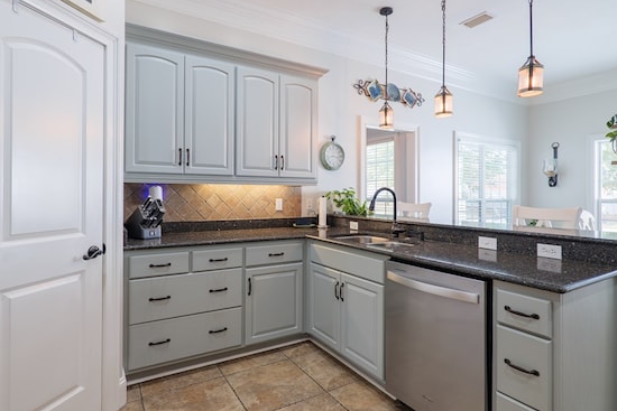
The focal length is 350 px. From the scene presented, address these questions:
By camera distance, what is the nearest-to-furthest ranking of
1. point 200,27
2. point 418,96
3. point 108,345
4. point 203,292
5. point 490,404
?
point 490,404
point 108,345
point 203,292
point 200,27
point 418,96

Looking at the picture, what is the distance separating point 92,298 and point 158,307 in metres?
0.48

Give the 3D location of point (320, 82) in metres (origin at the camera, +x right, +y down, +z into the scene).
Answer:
(0.13, -1.32, 3.73)

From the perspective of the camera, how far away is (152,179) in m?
2.56

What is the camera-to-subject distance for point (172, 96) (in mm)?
2592

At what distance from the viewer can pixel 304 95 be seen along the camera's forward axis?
3238mm

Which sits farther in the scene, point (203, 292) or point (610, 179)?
point (610, 179)

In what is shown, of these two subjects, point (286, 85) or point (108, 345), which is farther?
point (286, 85)

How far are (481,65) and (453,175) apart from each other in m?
1.56

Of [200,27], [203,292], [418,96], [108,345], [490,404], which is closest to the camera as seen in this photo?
[490,404]

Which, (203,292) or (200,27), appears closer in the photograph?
(203,292)

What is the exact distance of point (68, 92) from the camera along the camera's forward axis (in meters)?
1.75

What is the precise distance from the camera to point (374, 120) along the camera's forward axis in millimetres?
4134

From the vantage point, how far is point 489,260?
6.10 ft

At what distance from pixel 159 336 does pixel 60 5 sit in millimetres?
1979

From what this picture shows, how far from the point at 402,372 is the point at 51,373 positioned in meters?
1.81

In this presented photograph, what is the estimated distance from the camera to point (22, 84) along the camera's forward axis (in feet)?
5.06

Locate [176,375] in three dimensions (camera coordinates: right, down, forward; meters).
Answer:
(-0.91, 1.17, 2.48)

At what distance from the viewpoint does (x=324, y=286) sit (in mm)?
2717

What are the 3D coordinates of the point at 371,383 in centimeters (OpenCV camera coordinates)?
(41, 116, 235)

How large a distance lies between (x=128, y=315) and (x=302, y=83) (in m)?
2.33

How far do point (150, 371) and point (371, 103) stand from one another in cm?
343

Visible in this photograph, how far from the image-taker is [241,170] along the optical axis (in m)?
2.92
